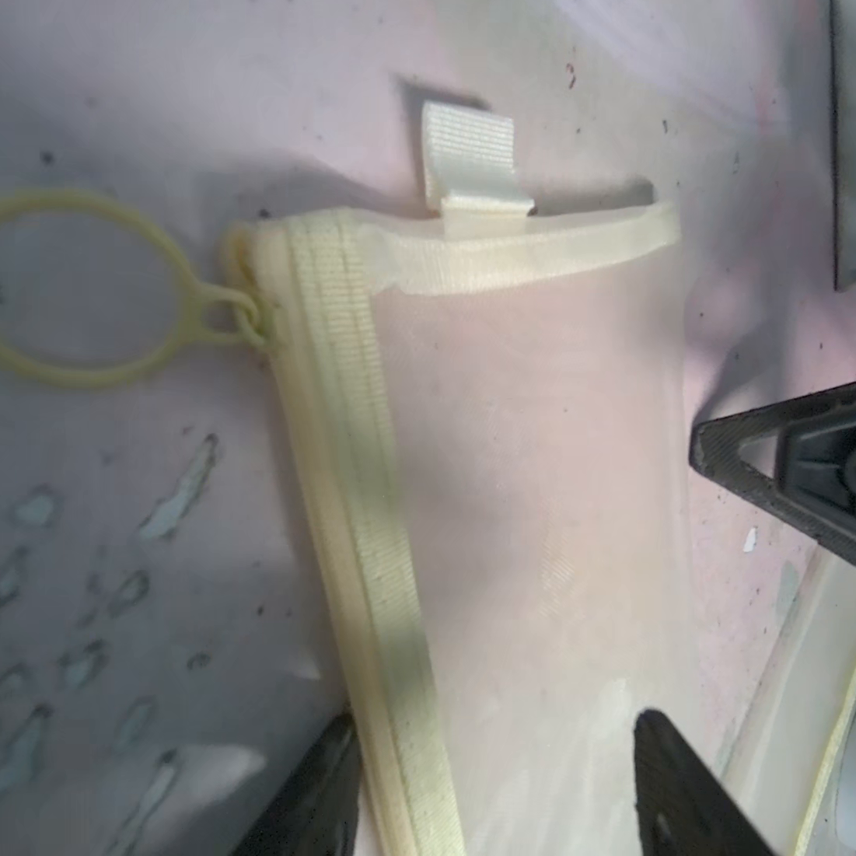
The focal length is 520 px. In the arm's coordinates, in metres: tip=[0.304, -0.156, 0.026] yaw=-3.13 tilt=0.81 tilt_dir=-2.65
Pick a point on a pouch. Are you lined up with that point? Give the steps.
Pouch: pixel (534, 447)
Where the gripper would land if lowered straight down: (434, 673)
Gap right in the image ~ 0.028 m
Gap up in the image ~ 0.042 m
Image right, in the arm's axes = (cos(yaw), sin(yaw)) = (cos(-3.13), sin(-3.13)) = (-1.000, -0.012)
Image up, in the arm's axes = (-sin(yaw), cos(yaw)) = (0.012, -1.000)
Move = gap right * image right + gap up * image up = 0.028 * (-1.000, -0.012) + 0.042 * (0.012, -1.000) = (-0.027, -0.042) m
Target = tip + move = (0.304, -0.156) + (-0.027, -0.042) = (0.277, -0.198) m
Length of the move = sqrt((-0.027)**2 + (-0.042)**2) = 0.050 m
Lined up (within 0.02 m)? 0.050 >= 0.02, so no
